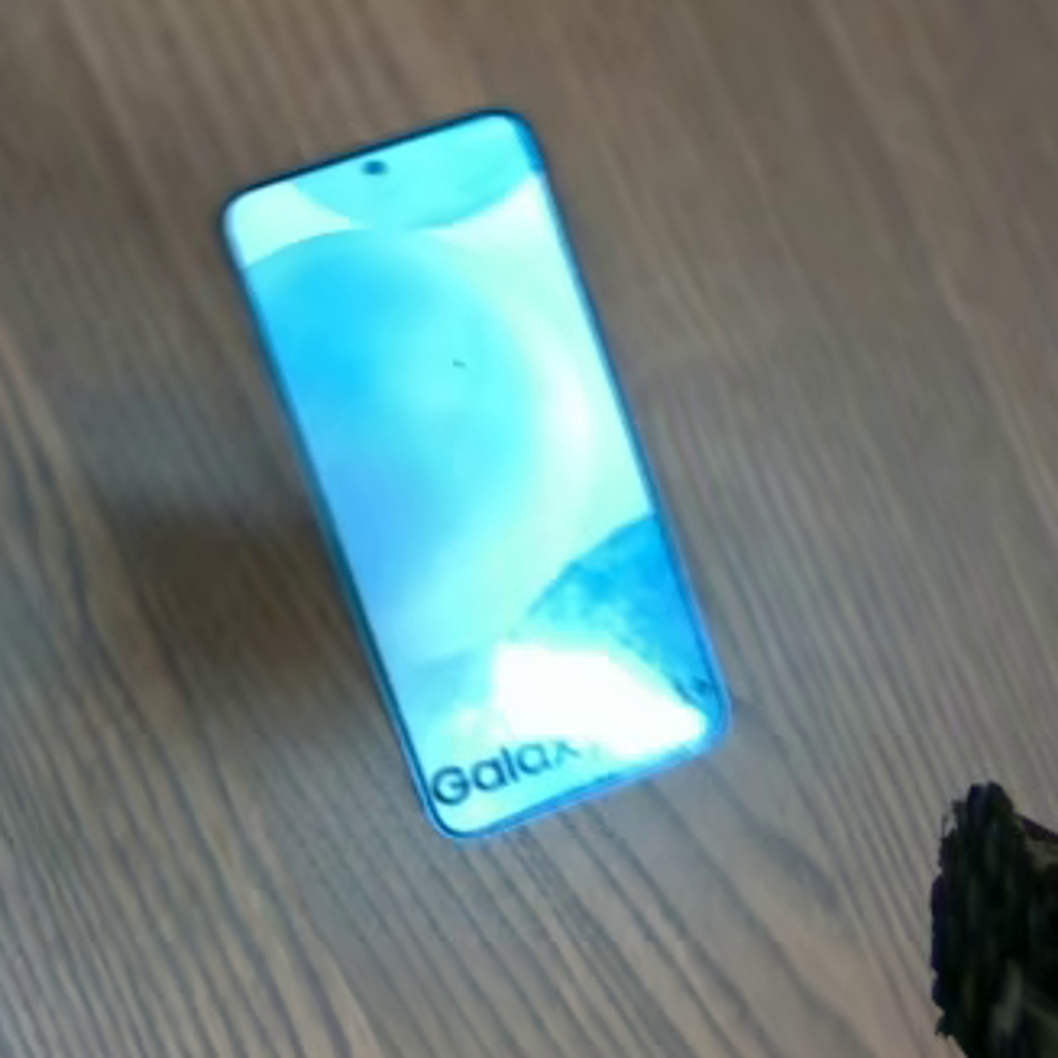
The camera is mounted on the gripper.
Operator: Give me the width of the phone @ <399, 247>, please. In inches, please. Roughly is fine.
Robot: 3 inches
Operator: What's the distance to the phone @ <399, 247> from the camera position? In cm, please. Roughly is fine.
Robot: 25 centimeters
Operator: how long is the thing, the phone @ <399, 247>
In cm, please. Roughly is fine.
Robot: 16 centimeters
